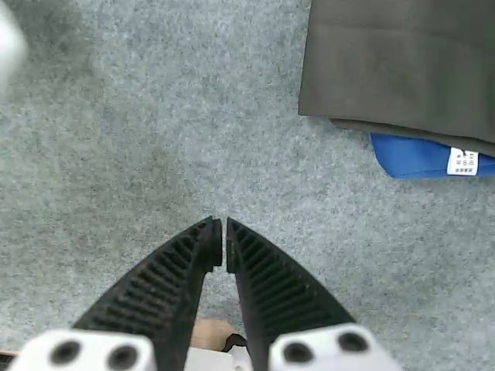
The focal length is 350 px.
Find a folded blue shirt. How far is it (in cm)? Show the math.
Pixel: (418, 154)
Endpoints: (429, 177), (433, 141)
Size in the image = √((433 - 429)² + (177 - 141)²) = 36 px
Real size ≈ 1.8 cm
Distance = focal length · real size / size in the image = 350 · 1.8 / 36 = 17.5 cm
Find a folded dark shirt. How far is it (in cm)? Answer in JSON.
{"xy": [402, 62], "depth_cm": 15.9}
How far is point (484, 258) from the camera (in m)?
0.234
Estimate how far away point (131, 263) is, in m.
0.241
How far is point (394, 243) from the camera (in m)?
0.231
